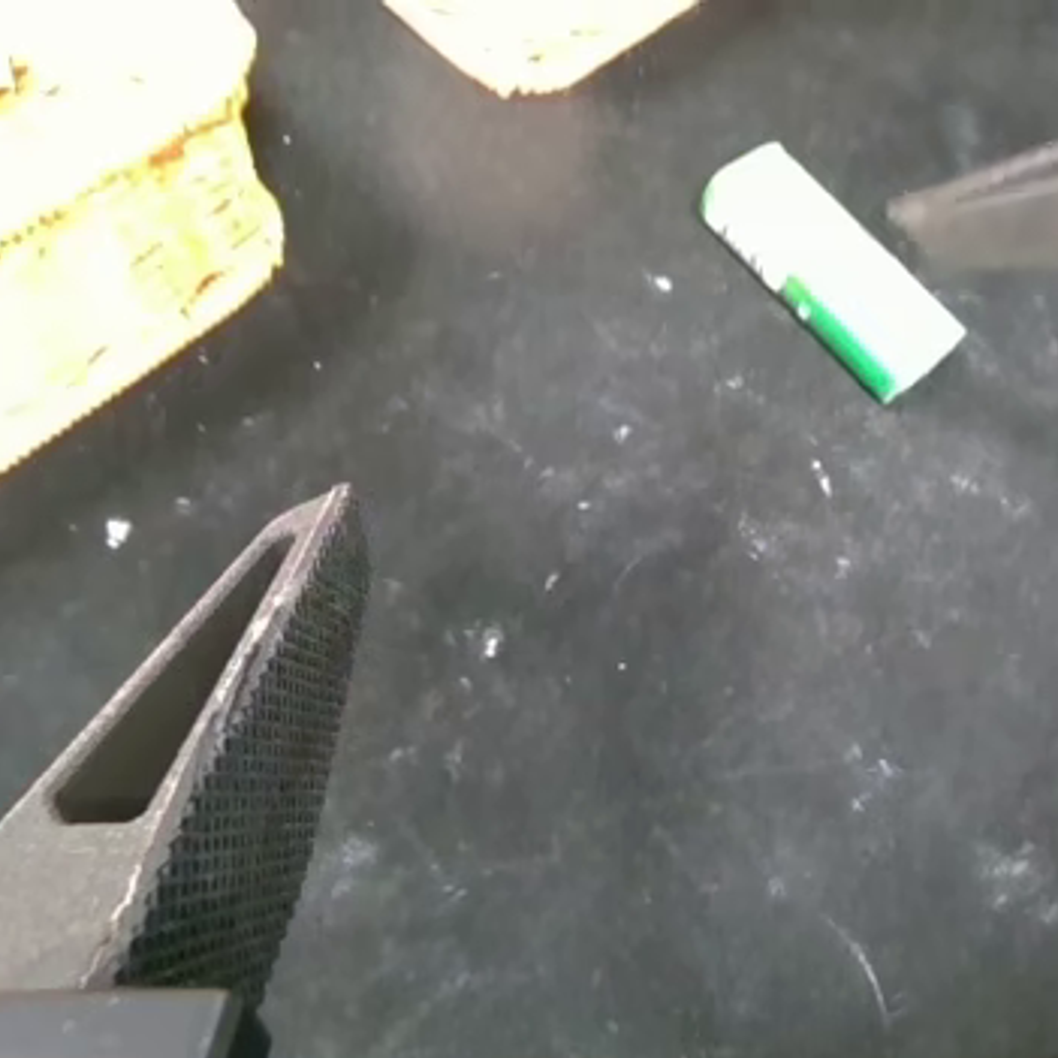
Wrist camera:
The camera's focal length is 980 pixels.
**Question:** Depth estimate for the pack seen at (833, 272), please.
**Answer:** I'd estimate 27.6 centimeters.

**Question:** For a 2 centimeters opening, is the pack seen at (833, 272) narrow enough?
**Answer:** no

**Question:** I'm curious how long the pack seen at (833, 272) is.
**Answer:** Maybe 8.5 centimeters.

